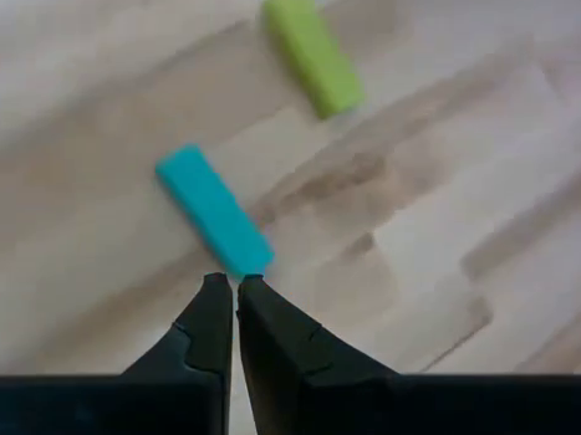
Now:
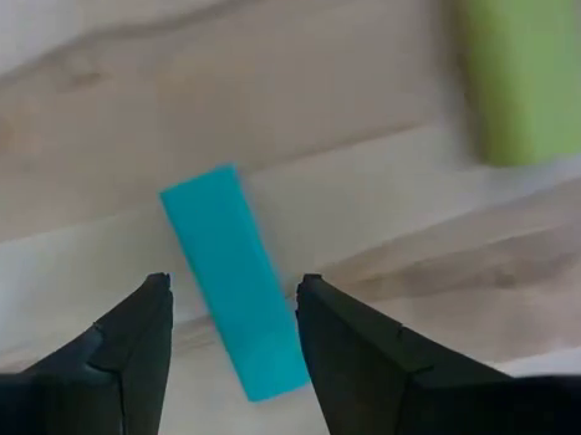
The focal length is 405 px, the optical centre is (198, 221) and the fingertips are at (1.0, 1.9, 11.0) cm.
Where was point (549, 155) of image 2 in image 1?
[347, 104]
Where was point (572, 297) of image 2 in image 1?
[393, 180]
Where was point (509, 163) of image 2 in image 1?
[332, 114]
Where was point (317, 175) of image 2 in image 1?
[240, 146]
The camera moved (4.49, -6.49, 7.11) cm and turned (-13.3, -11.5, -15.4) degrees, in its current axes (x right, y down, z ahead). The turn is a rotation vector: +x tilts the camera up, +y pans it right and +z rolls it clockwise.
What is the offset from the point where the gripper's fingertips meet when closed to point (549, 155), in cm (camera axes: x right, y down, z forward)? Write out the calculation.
Match in image 1: (347, 104)
Lens distortion: small
Corrected for the turn = (347, 104) rotated by (13.3, 11.5, 15.4) degrees = (515, 41)
Shift in y = 41 - 155 = -114 px
Pixels from centre = 41 - 221 = -180 px
Depth = (focal length × move down - pixels from centre × move ahead) / shift = (405 × (-6.49) - (-180) × 7.11) / (-114) = (-2628.45 - (-1279.8)) / (-114) = -1348.65 / (-114) = 11.8 cm
Right of the camera ≈ 10.4 cm
Down from the camera ≈ -1.9 cm
From the fingertips = (right, down, depth) - fingertips = (10.4, -1.9, 11.8) - (1.0, 1.9, 11.0) = (9.4, -3.8, 0.8) cm
Would the fingertips close on that exact spot? no
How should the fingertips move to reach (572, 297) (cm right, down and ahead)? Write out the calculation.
Match in image 1: (393, 180)
Lens distortion: small
Corrected for the turn = (393, 180) rotated by (13.3, 11.5, 15.4) degrees = (534, 146)
Shift in y = 146 - 297 = -151 px
Pixels from centre = 146 - 221 = -75 px
Depth = (focal length × move down - pixels from centre × move ahead) / shift = (405 × (-6.49) - (-75) × 7.11) / (-151) = (-2628.45 - (-533.25)) / (-151) = -2095.2 / (-151) = 13.9 cm
Right of the camera ≈ 13.0 cm
Down from the camera ≈ 2.7 cm
From the fingertips = (right, down, depth) - fingertips = (13.0, 2.7, 13.9) - (1.0, 1.9, 11.0) = (12.0, 0.8, 2.9) cm
Would the fingertips close on that exact spot? no
